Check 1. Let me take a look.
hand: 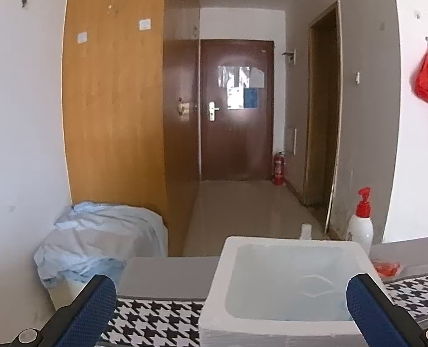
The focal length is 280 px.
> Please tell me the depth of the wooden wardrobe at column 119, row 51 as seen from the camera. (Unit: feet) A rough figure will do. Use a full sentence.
In camera coordinates, the wooden wardrobe at column 119, row 51 has a depth of 4 ft.
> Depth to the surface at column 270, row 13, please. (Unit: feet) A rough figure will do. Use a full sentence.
The estimated depth of the surface at column 270, row 13 from the camera is 11 ft.
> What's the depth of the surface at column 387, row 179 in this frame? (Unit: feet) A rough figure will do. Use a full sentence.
Relative to the camera, the surface at column 387, row 179 sits at a depth of 5 ft.
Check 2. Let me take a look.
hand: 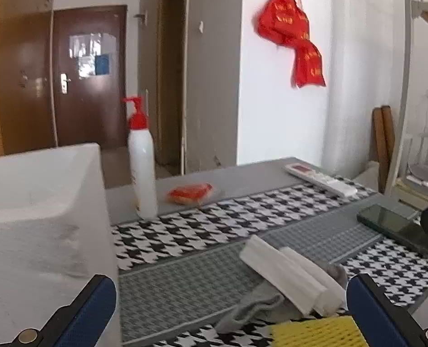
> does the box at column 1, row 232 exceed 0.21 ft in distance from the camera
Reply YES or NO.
YES
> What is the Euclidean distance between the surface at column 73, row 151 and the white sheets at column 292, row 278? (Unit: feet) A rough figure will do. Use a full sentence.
The white sheets at column 292, row 278 lie at a distance from the surface at column 73, row 151 of about 1 ft.
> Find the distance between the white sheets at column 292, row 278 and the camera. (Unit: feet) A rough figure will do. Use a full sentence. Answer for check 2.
The scene depth at the white sheets at column 292, row 278 is 1 ft.
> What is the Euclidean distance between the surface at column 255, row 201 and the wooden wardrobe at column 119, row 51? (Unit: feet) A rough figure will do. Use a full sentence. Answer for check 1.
The distance from the surface at column 255, row 201 to the wooden wardrobe at column 119, row 51 is 8 ft.
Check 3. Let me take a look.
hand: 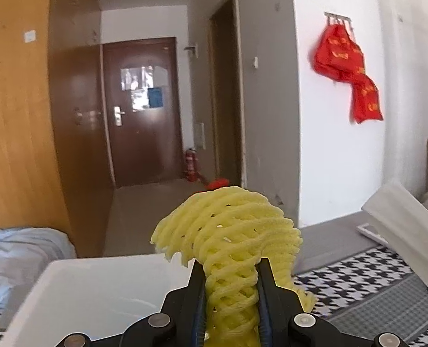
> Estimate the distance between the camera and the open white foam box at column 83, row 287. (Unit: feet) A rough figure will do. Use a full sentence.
The scene depth at the open white foam box at column 83, row 287 is 1 ft.
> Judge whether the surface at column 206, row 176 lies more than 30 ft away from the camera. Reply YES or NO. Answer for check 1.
NO
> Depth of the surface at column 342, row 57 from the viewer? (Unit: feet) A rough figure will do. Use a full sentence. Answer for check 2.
The camera sees the surface at column 342, row 57 at a depth of 6 ft.
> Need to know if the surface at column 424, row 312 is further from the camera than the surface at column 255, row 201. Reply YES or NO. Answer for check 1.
NO
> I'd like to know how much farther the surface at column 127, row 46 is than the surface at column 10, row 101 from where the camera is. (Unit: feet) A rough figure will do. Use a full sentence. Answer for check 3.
Taking the surface at column 10, row 101 as the reference, the surface at column 127, row 46 is farther away by 8 ft.
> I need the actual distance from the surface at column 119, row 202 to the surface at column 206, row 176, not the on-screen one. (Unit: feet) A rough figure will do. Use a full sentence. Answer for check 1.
distance from the surface at column 119, row 202 to the surface at column 206, row 176 is roughly 8 ft
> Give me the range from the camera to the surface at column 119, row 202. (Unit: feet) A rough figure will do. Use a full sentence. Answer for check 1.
The distance from the camera to the surface at column 119, row 202 is 5 ft.
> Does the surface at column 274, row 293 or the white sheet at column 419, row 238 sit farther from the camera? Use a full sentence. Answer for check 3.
Of the surface at column 274, row 293 and the white sheet at column 419, row 238, the one farther from the camera is the white sheet at column 419, row 238.
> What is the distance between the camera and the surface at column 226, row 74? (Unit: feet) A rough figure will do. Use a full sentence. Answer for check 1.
From the lens, the surface at column 226, row 74 is about 12 ft away.
